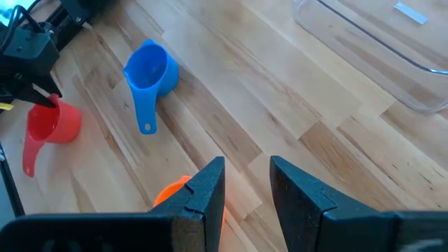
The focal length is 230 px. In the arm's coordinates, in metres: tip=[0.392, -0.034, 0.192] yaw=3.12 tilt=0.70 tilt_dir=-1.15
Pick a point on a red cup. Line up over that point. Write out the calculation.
Red cup: pixel (59, 122)
Spot straight below the gripper: (289, 179)
Offset right in the picture ≈ -0.361 m
Offset up in the picture ≈ 0.091 m
Picture right, in the arm's axes = (cos(yaw), sin(yaw)) = (cos(3.12), sin(3.12)) = (-1.000, 0.022)
Picture up, in the arm's axes = (-sin(yaw), cos(yaw)) = (-0.022, -1.000)
Move = offset right × picture right + offset up × picture up = -0.361 × (-1.000, 0.022) + 0.091 × (-0.022, -1.000) = (0.359, -0.099) m
Goal = tip + move = (0.392, -0.034) + (0.359, -0.099) = (0.751, -0.133) m
Distance to move = √(0.359² + (-0.099)²) = 0.372 m
Lined up already (within 0.02 m)? 0.372 ≥ 0.02, so no
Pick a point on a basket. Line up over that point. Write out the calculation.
Basket: pixel (378, 48)
Spot straight below the gripper: (289, 179)
Offset right in the picture ≈ 0.122 m
Offset up in the picture ≈ 0.164 m
Picture right, in the arm's axes = (cos(yaw), sin(yaw)) = (cos(3.12), sin(3.12)) = (-1.000, 0.022)
Picture up, in the arm's axes = (-sin(yaw), cos(yaw)) = (-0.022, -1.000)
Move = offset right × picture right + offset up × picture up = 0.122 × (-1.000, 0.022) + 0.164 × (-0.022, -1.000) = (-0.126, -0.161) m
Goal = tip + move = (0.392, -0.034) + (-0.126, -0.161) = (0.266, -0.195) m
Distance to move = √((-0.126)² + (-0.161)²) = 0.204 m
Lined up already (within 0.02 m)? 0.204 ≥ 0.02, so no
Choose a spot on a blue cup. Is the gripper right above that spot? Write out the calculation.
Blue cup: pixel (151, 66)
Spot straight below the gripper: (289, 179)
Offset right in the picture ≈ -0.217 m
Offset up in the picture ≈ 0.188 m
Picture right, in the arm's axes = (cos(yaw), sin(yaw)) = (cos(3.12), sin(3.12)) = (-1.000, 0.022)
Picture up, in the arm's axes = (-sin(yaw), cos(yaw)) = (-0.022, -1.000)
Move = offset right × picture right + offset up × picture up = -0.217 × (-1.000, 0.022) + 0.188 × (-0.022, -1.000) = (0.213, -0.193) m
Goal = tip + move = (0.392, -0.034) + (0.213, -0.193) = (0.605, -0.227) m
Distance to move = √(0.213² + (-0.193)²) = 0.287 m
Lined up (within 0.02 m)? 0.287 ≥ 0.02, so no
